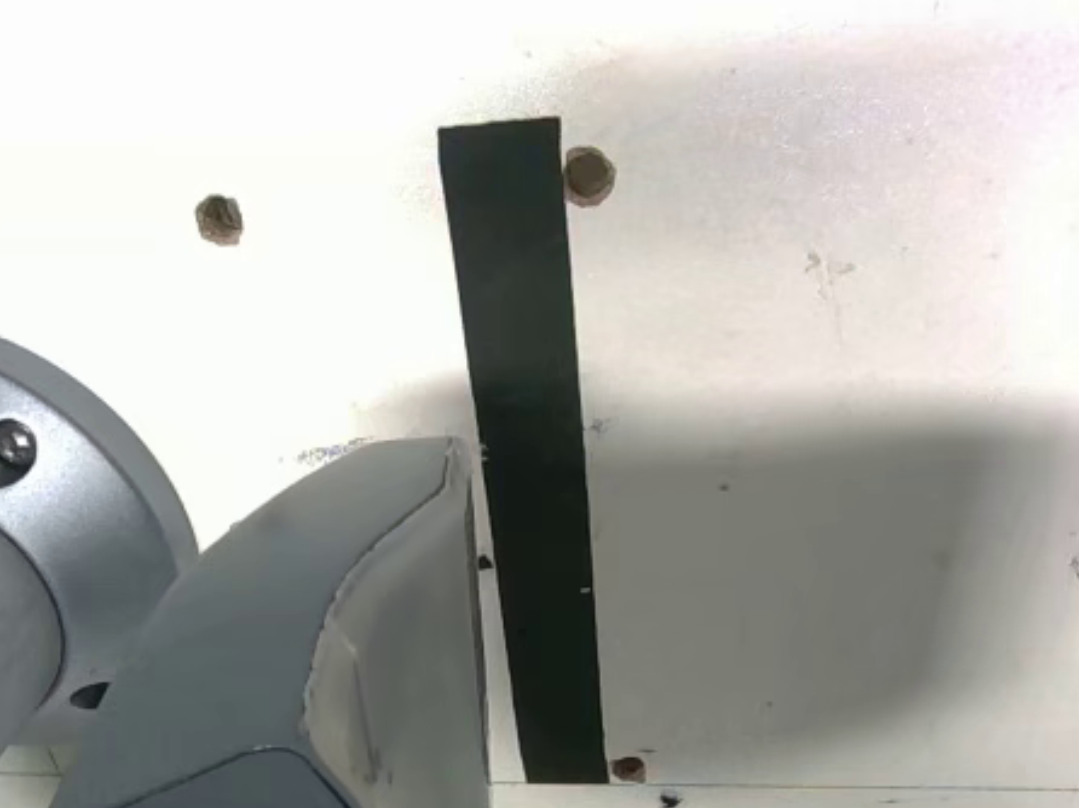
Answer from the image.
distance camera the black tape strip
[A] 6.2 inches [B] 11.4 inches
A
